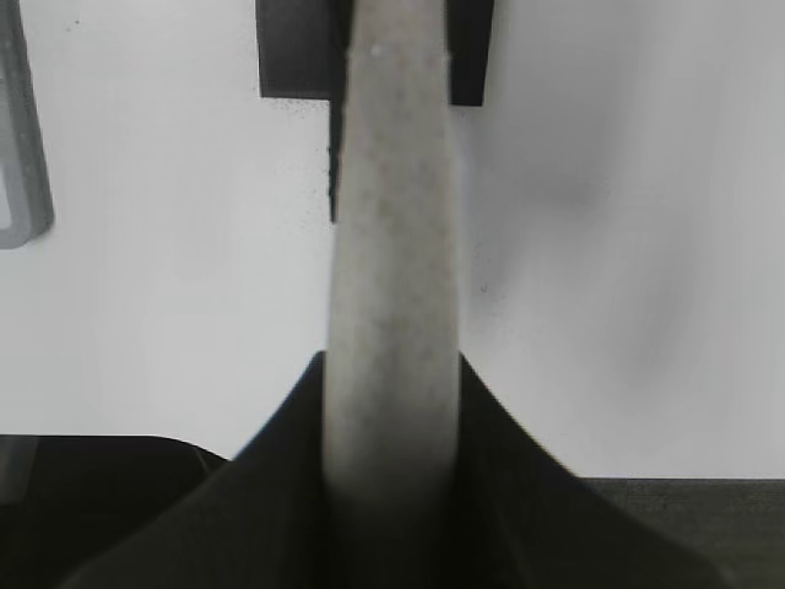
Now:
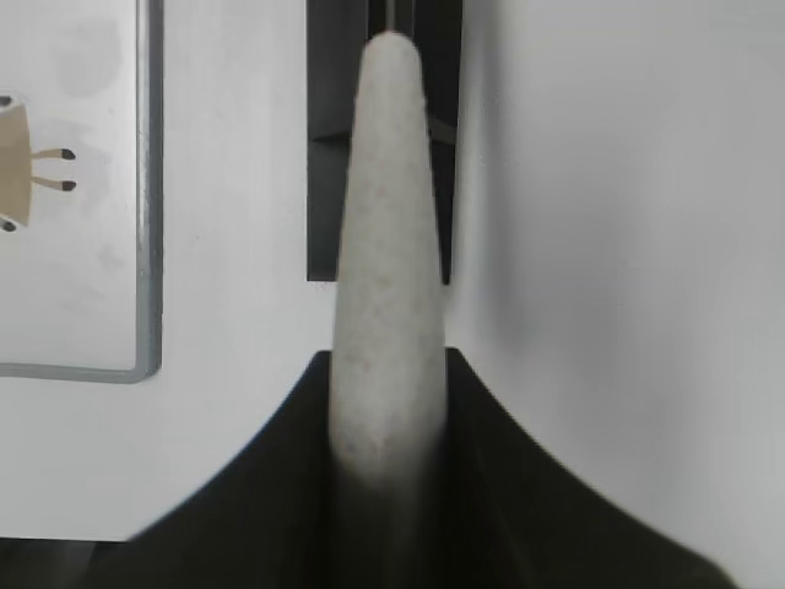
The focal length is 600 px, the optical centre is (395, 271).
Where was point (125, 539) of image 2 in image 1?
[48, 433]
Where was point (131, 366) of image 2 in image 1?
[8, 224]
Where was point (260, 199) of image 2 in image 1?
out of view
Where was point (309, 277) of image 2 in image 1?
[264, 92]
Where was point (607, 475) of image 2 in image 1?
[661, 355]
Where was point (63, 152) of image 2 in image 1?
out of view
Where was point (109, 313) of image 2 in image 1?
out of view
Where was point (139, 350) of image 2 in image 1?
[12, 199]
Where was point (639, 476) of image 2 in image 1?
[700, 356]
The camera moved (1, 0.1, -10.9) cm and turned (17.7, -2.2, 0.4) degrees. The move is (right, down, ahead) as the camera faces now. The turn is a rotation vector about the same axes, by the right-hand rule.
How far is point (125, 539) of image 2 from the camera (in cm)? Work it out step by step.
Same point in image 1: (48, 433)
Lens distortion: small
Without the rotation = (48, 433) rotated by (-17.7, 2.2, -0.4) degrees = (32, 654)
Disparity in y = 654 - 539 = 115 px
Pixels from centre = 654 - 271 = 383 px
Depth = (focal length * move down - pixels from centre * move ahead) / disparity = (600 * 0.1 - 383 * (-10.9)) / 115 = (60 - (-4174.7)) / 115 = 4234.7 / 115 = 36.8 cm
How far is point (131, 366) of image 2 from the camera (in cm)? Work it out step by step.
Same point in image 1: (8, 224)
Lens distortion: small
Without the rotation = (8, 224) rotated by (-17.7, 2.2, -0.4) degrees = (31, 414)
Disparity in x = 31 - 131 = -100 px
Pixels from centre = 31 - 395 = -364 px
Depth = (focal length * move right - pixels from centre * move ahead) / disparity = (600 * 1 - (-364) * (-10.9)) / (-100) = (600 - 3967.6) / (-100) = -3367.6 / (-100) = 33.7 cm
